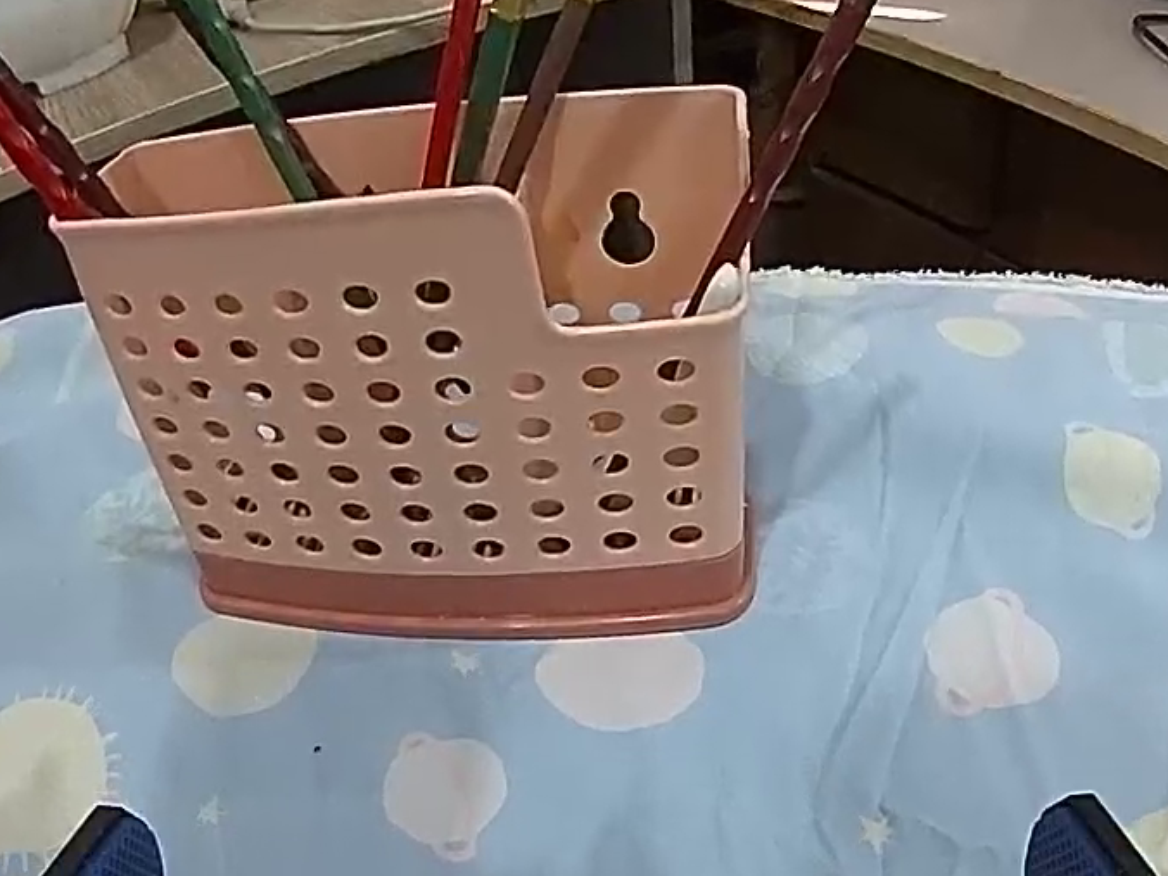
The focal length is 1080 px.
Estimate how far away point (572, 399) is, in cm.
27.6
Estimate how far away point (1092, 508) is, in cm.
32.8
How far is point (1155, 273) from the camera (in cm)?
64.9
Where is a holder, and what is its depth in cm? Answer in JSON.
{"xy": [374, 424], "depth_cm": 28.5}
